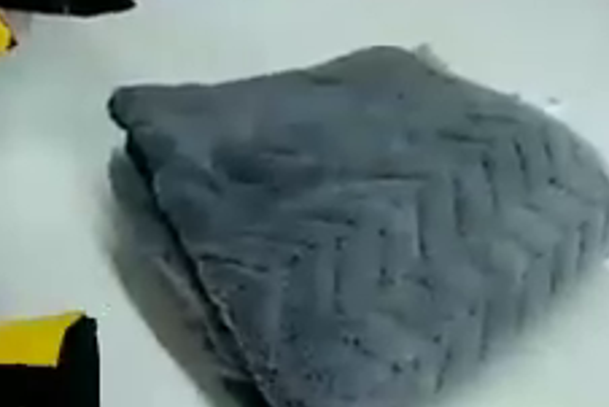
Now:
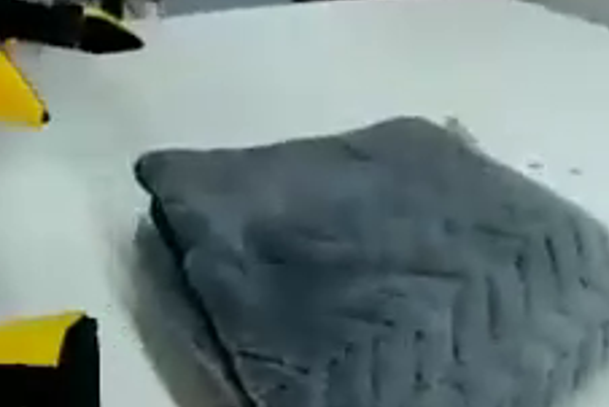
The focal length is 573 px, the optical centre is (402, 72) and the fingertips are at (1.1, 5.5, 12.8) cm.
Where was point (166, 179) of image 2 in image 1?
[135, 107]
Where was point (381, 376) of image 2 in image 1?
[343, 272]
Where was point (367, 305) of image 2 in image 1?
[328, 208]
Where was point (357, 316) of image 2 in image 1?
[318, 218]
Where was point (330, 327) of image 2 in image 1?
[292, 231]
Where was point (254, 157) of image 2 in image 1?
[225, 89]
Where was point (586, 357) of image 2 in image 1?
[561, 260]
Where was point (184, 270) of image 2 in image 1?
[155, 195]
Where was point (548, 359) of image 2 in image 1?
[521, 260]
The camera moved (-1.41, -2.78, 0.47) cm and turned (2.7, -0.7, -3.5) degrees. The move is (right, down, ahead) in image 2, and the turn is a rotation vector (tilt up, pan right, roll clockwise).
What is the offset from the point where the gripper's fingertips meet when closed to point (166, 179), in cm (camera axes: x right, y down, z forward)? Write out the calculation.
Same point in image 1: (135, 107)
Lens distortion: too large to triangulate
Estimated depth ≈ 24.1 cm
Right of the camera ≈ -10.7 cm
Down from the camera ≈ 4.9 cm
From the fingertips = (right, down, depth) − fingertips = (-10.7, 4.9, 24.1) − (1.1, 5.5, 12.8) = (-11.8, -0.6, 11.3) cm
Between the fingers? no
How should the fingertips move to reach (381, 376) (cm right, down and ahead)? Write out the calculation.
Same point in image 1: (343, 272)
Lens distortion: too large to triangulate
Estimated depth ≈ 16.8 cm
Right of the camera ≈ -0.7 cm
Down from the camera ≈ 9.9 cm
From the fingertips = (right, down, depth) − fingertips = (-0.7, 9.9, 16.8) − (1.1, 5.5, 12.8) = (-1.8, 4.4, 4.0) cm
Between the fingers? no
